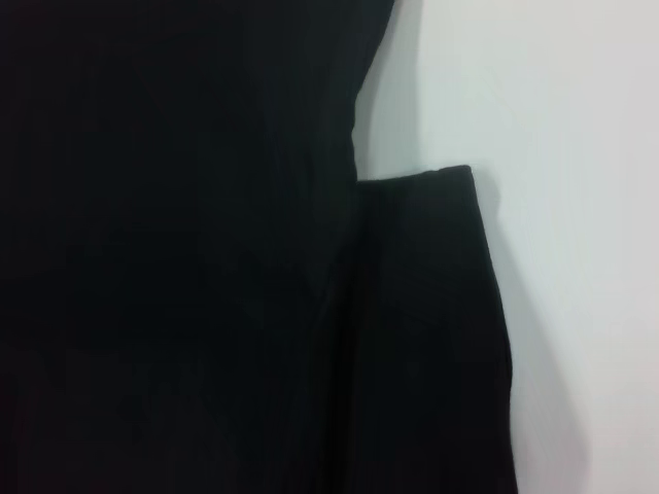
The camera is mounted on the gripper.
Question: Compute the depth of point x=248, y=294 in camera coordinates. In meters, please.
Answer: It's about 0.232 meters away.

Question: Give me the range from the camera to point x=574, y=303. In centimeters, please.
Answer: It's 21.2 centimeters away.

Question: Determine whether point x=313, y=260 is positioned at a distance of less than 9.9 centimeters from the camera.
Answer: No.

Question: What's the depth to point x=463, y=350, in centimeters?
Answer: Depth: 21.1 centimeters.

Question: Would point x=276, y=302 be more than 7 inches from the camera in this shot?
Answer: Yes.

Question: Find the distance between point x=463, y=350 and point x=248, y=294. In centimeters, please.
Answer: My estimate is 8.0 centimeters.

